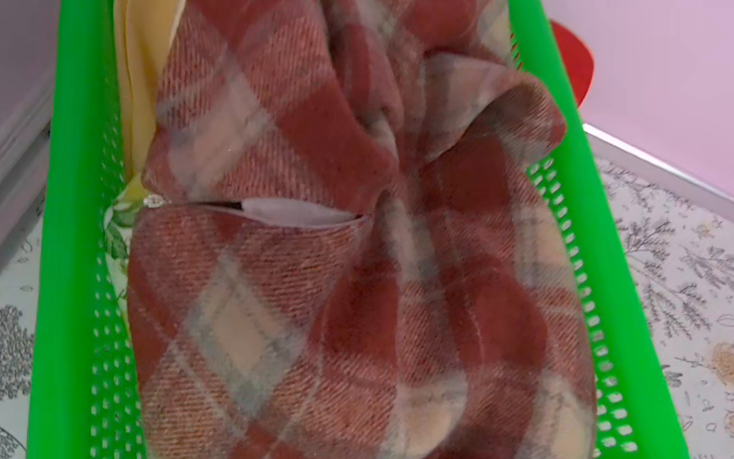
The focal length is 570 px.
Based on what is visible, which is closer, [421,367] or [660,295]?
[421,367]

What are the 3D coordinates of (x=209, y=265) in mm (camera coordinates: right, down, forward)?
(-57, 12, 215)

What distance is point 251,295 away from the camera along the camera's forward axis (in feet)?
0.688

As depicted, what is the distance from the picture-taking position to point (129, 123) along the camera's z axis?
27.6cm

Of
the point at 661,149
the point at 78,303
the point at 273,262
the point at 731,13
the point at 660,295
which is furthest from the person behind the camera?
the point at 661,149

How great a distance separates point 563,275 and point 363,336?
0.388 feet

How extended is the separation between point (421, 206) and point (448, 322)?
0.227 ft

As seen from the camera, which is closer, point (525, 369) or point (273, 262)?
point (273, 262)

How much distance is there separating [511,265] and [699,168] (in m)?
0.273

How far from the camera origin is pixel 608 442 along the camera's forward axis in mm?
280

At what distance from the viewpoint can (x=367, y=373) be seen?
0.714 feet

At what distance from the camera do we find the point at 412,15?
30.0 centimetres

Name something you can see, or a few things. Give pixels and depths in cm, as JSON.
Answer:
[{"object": "basket", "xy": [62, 385], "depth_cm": 22.0}, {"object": "plaid skirt", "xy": [350, 315], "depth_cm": 22.2}]

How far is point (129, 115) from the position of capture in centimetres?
27.6

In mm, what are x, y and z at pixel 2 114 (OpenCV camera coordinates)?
(-224, -68, 370)

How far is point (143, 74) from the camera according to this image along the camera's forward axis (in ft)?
0.901

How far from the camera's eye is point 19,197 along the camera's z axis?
348mm

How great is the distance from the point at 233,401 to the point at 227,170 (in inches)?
3.22
